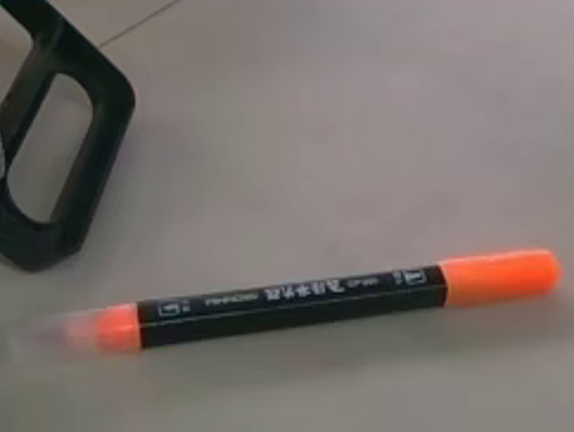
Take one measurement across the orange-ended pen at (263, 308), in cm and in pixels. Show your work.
Actual size ≈ 13.5 cm
Edge pixels: (39, 339), (559, 268)
Size in the image = √((559 − 39)² + (339 − 268)²) = 525 px
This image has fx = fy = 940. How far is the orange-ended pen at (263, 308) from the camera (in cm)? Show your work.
Distance from the camera = focal length × actual size / size in the image = 940 × 13.5 / 525 = 24.2 cm
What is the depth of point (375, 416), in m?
0.22
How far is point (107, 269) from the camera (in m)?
0.26
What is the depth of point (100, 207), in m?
0.27
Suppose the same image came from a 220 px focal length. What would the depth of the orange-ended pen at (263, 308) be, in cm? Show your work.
Distance from the camera = focal length × actual size / size in the image = 220 × 13.5 / 525 = 5.7 cm
